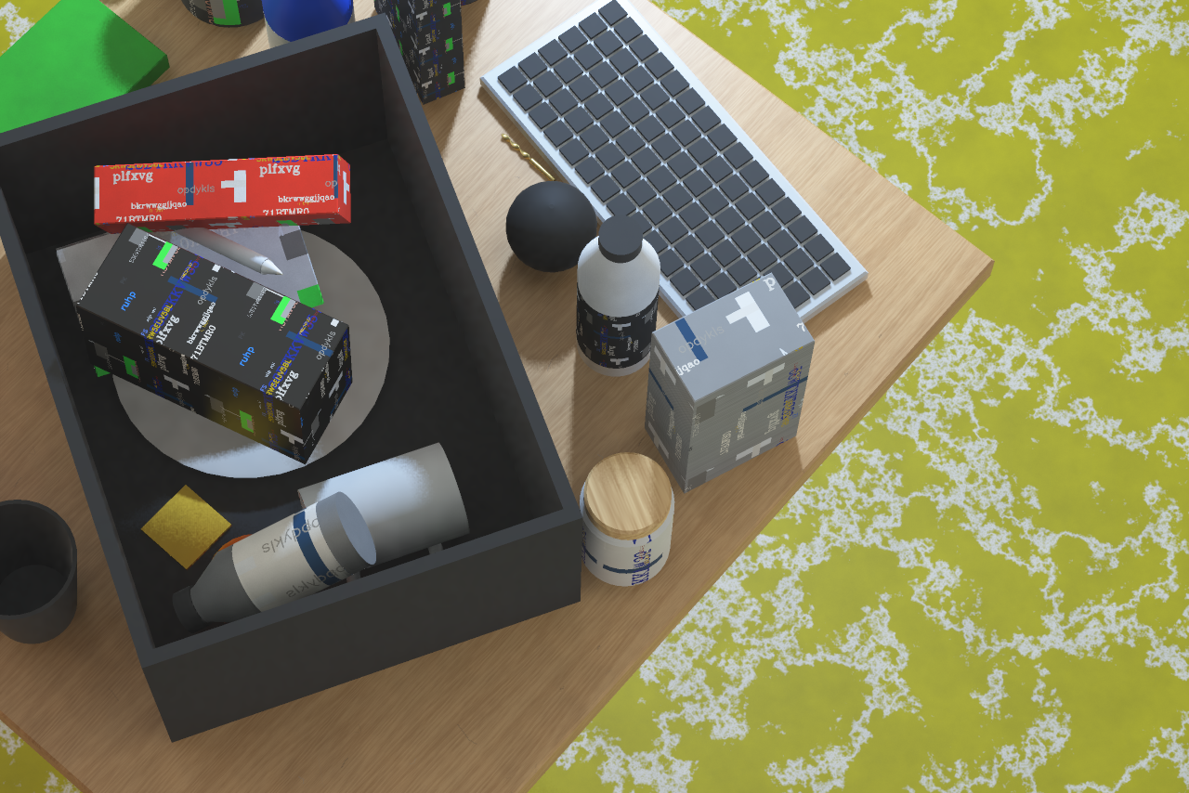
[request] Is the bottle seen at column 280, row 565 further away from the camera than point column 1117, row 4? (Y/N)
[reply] N
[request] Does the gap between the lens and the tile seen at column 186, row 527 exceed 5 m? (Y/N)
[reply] N
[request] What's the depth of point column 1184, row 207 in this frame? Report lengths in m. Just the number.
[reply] 3.18
